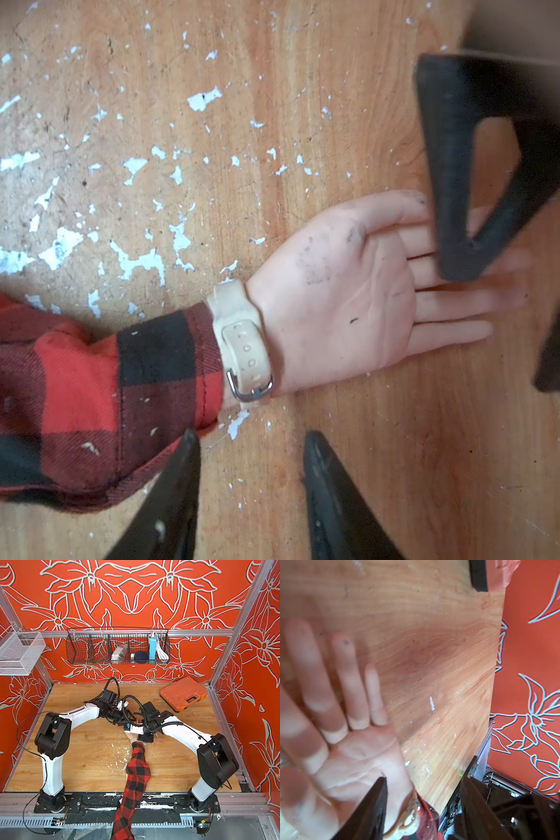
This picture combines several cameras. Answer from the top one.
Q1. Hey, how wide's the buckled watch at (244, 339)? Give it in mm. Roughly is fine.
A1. 20

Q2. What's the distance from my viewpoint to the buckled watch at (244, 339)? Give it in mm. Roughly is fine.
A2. 138

